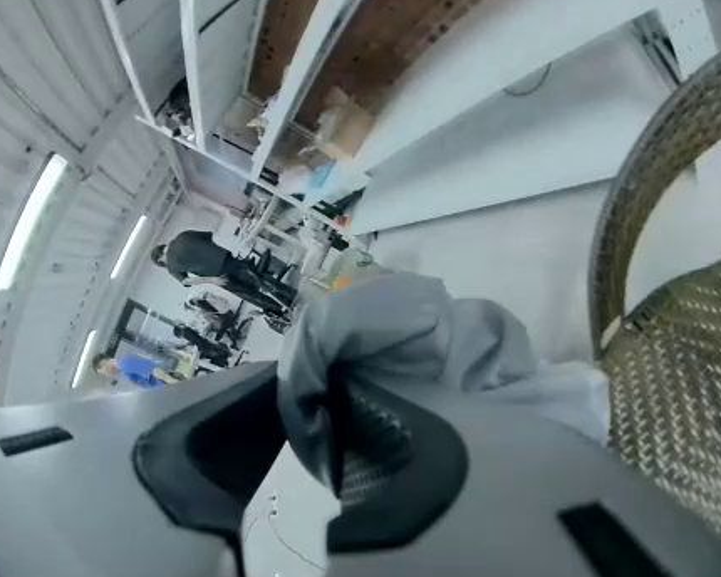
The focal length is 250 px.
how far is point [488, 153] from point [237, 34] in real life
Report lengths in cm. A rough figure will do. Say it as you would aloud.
one hundred thirty-four centimetres
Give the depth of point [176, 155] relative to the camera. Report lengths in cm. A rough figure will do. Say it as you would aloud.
three hundred twelve centimetres
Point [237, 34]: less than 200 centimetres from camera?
yep
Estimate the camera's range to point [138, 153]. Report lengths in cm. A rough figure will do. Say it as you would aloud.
two hundred fifty-four centimetres
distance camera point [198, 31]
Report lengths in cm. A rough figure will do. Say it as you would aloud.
forty-nine centimetres
